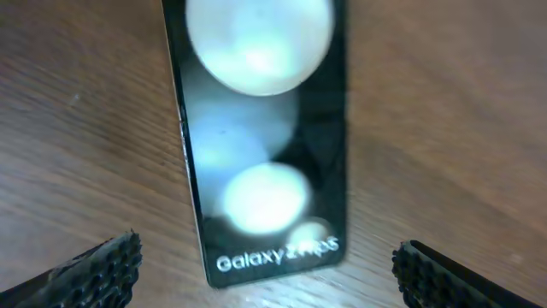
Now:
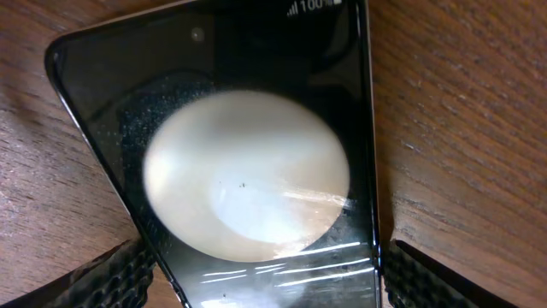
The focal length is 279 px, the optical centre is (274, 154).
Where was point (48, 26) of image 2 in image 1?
out of view
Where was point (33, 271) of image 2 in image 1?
out of view
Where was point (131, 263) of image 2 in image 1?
on the gripper
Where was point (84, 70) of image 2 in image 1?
out of view
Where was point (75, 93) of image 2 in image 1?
out of view
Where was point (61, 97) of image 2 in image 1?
out of view
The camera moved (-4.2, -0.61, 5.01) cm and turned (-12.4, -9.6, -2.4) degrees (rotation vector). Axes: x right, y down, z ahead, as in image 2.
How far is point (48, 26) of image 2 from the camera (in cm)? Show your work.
Match in image 1: out of view, so can't triangulate
Depth ≈ 6.3 cm
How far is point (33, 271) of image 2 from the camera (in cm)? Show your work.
Match in image 1: out of view, so can't triangulate
Depth ≈ 9.8 cm
